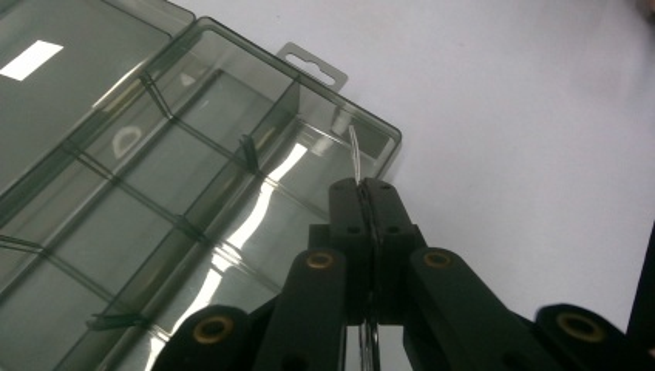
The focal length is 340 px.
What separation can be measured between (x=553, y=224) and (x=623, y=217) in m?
0.054

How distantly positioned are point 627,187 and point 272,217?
9.70 inches

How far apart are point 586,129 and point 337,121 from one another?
0.191m

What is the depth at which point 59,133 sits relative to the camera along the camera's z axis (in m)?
0.193

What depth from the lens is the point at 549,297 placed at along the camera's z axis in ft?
0.660

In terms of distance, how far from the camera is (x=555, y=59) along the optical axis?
0.863 feet

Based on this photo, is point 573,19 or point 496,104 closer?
point 496,104

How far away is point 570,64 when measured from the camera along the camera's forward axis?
0.865 ft

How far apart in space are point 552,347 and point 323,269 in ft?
0.132

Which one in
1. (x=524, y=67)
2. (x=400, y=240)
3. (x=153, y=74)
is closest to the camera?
(x=400, y=240)

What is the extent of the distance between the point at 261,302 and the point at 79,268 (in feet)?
0.315

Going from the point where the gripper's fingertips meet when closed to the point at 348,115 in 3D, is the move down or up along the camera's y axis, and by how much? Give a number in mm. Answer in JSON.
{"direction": "up", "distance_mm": 46}

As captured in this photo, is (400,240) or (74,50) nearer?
(400,240)

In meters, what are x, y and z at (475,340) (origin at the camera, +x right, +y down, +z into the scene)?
(0.022, 0.023, 0.049)

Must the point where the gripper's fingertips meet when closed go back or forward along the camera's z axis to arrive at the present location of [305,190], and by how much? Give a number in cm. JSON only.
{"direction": "forward", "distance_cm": 8.8}

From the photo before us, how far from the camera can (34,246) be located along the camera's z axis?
16.8 cm

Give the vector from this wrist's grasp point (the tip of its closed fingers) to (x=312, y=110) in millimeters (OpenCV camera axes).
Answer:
(-19, -53, 89)

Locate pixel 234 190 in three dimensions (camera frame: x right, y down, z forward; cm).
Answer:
(-5.4, 0.3, 19.5)

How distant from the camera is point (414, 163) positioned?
0.218 metres

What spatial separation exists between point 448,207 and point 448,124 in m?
0.060

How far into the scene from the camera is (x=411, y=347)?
73mm

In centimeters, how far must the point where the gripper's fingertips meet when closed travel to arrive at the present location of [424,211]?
10.8

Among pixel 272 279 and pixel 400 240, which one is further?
pixel 272 279

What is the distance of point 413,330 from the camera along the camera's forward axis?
0.234ft

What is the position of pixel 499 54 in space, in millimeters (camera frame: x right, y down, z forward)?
(133, -101, 258)

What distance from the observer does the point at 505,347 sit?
0.048 m

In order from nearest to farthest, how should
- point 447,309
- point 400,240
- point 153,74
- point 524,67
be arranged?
point 447,309 → point 400,240 → point 153,74 → point 524,67
